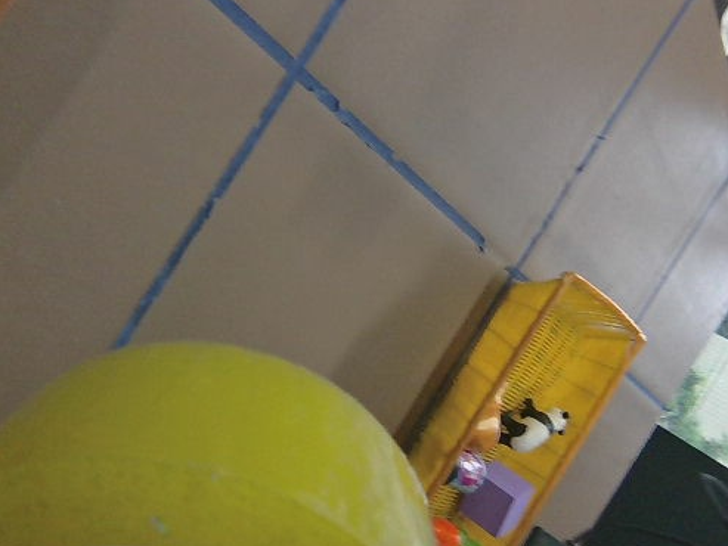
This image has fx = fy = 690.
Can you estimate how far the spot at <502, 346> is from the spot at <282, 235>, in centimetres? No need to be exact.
about 33cm
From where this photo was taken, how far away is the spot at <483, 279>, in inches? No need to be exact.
about 29in
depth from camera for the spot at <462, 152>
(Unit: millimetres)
about 617mm
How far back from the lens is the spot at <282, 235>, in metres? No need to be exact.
about 0.52m
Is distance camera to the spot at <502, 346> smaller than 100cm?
yes
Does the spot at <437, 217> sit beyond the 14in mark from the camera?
yes
